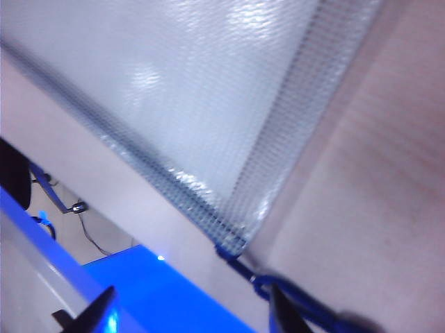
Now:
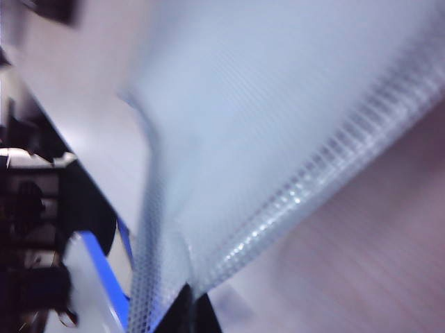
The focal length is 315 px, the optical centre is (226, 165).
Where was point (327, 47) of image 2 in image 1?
out of view
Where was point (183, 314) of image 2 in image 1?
on the gripper
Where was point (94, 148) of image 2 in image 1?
out of view
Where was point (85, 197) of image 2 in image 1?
out of view
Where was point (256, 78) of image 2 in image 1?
out of view
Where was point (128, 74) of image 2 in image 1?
out of view
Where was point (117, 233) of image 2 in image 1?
[35, 180]
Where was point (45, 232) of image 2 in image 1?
out of view
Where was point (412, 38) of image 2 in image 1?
out of view
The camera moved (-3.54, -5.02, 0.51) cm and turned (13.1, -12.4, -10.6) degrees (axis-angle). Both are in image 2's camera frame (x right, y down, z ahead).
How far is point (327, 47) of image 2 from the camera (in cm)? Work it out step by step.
Match in image 1: out of view, so can't triangulate
Estimated depth ≈ 18.0 cm
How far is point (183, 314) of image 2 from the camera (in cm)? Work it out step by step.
Match in image 1: it moves with the camera, so can't triangulate
Estimated depth ≈ 8.2 cm
